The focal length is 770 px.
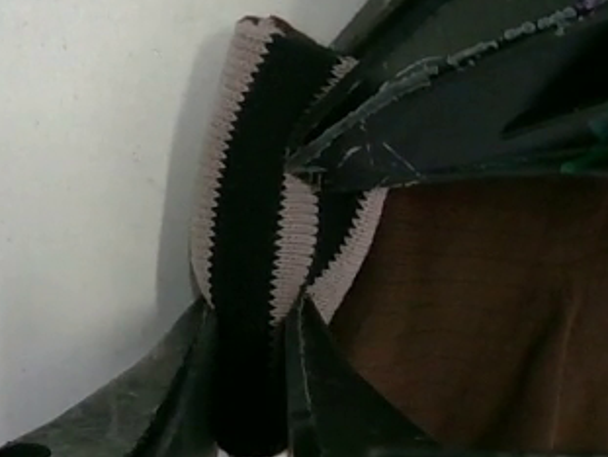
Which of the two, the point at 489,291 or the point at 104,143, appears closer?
the point at 104,143

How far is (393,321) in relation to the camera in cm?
16.6

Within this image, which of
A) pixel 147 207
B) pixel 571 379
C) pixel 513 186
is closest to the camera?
pixel 147 207

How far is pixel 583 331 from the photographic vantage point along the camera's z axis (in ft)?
0.634

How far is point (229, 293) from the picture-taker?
5.30 inches

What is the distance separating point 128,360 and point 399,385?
0.060 metres

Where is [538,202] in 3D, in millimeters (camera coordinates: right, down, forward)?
(53, -6, 175)

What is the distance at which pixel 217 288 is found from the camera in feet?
0.441

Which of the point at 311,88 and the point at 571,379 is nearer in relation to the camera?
the point at 311,88

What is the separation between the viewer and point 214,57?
14.2 cm

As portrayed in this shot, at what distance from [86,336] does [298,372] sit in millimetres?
57

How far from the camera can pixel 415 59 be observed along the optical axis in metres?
0.111

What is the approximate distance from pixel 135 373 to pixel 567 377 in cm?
13.0

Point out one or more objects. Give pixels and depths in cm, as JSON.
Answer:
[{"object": "striped cuff", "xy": [259, 145], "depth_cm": 13.2}]

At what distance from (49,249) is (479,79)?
0.080 m

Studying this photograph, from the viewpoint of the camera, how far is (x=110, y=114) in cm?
13.7

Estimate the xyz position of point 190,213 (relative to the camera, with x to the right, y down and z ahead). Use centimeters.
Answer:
(-2.2, -0.3, 14.7)

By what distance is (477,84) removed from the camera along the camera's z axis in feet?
0.365
